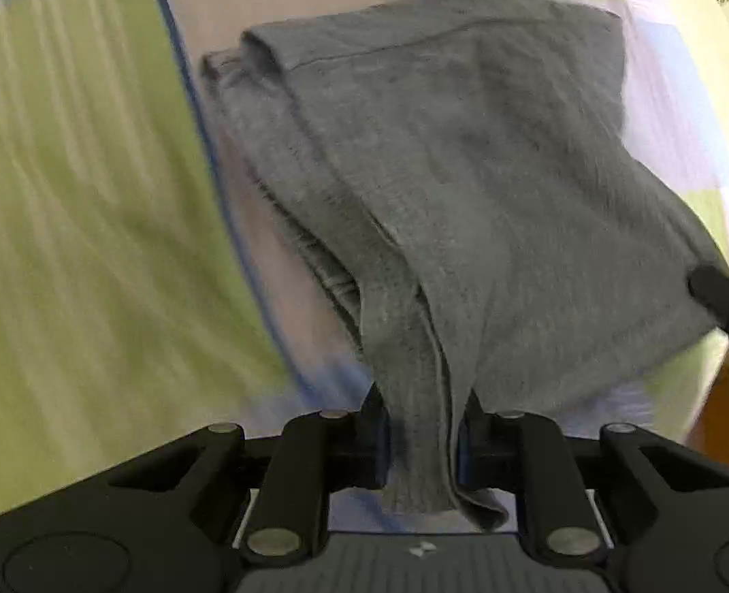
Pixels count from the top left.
(1) Give me the depth of the checked bedcover at column 52, row 171. In cm, please. Format: JSON
Solution: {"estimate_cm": 12.0}
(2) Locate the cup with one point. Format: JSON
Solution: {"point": null}
